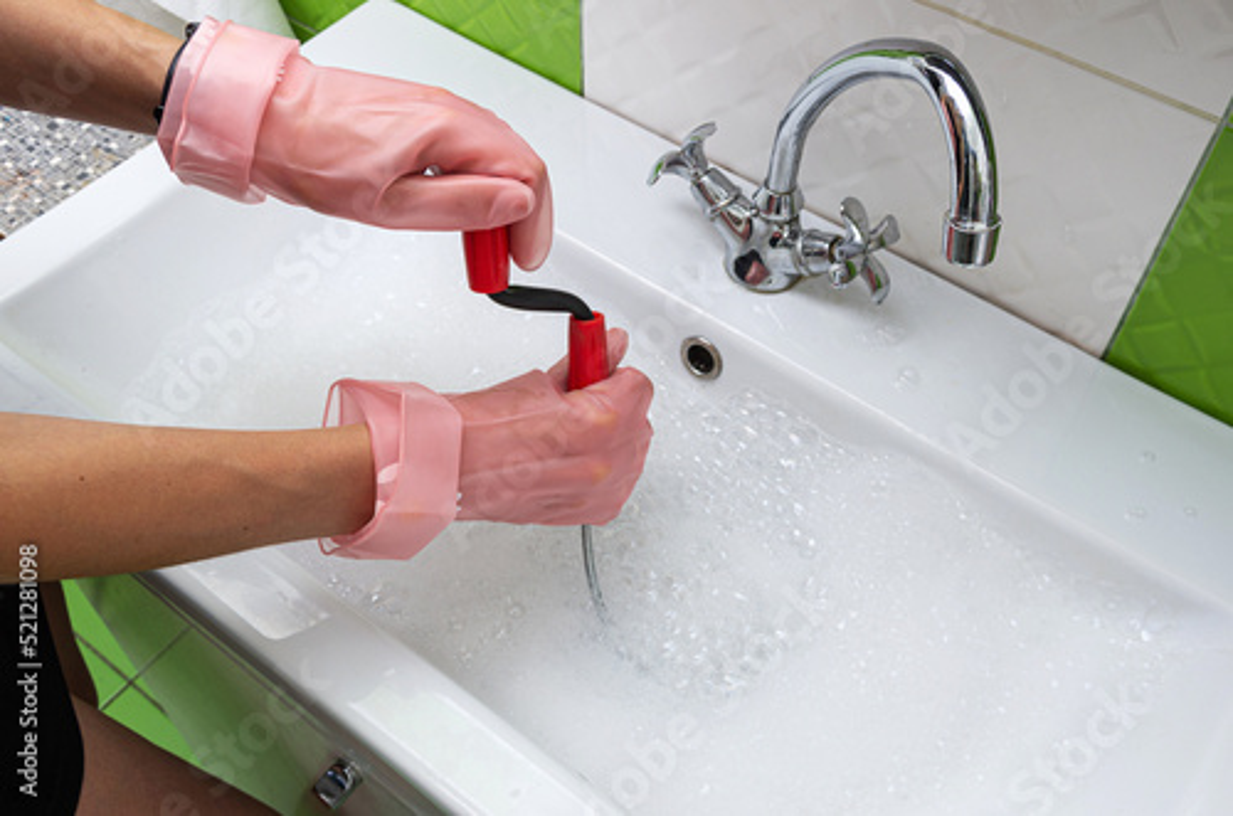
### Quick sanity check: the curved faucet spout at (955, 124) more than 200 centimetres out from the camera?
No

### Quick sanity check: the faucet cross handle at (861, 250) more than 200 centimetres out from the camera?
No

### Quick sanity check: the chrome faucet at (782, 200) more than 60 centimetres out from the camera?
Yes

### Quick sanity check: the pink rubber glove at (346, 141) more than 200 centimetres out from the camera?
No

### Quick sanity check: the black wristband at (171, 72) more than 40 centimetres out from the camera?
Yes

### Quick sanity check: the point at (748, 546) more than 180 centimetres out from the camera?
No

